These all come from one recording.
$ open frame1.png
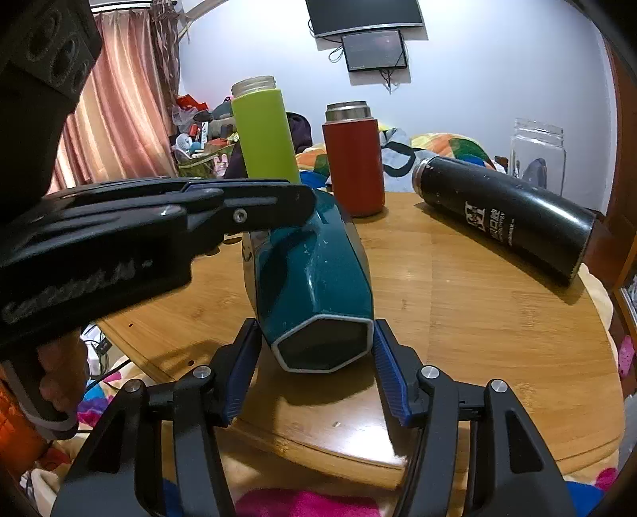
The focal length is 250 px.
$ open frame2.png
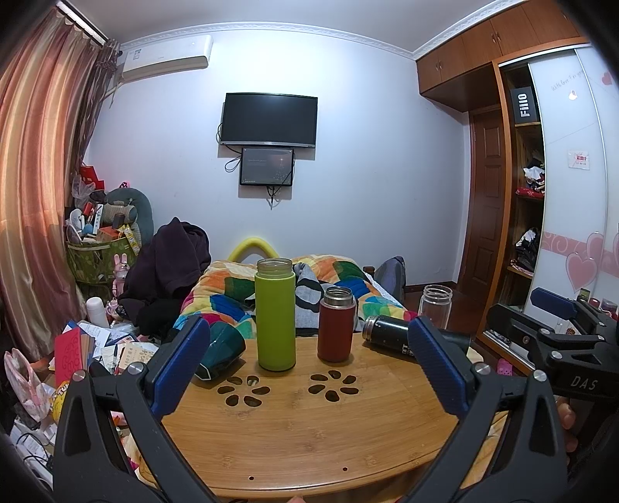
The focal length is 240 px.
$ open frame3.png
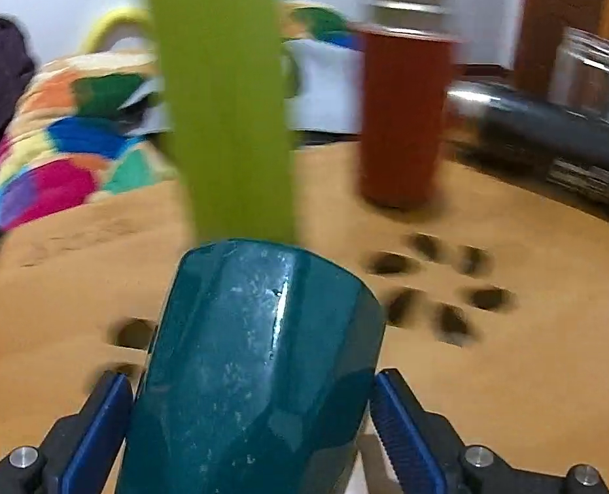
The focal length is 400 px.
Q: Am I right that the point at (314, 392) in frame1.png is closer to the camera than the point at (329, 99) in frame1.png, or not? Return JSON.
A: {"answer": true}
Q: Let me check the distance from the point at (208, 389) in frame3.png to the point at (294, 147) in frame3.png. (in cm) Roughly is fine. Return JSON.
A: {"answer_cm": 13}
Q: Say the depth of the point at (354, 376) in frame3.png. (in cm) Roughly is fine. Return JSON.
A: {"answer_cm": 10}
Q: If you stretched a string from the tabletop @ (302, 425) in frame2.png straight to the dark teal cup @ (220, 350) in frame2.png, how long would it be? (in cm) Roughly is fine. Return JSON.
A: {"answer_cm": 16}
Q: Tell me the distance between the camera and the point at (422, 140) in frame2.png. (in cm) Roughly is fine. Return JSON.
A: {"answer_cm": 196}
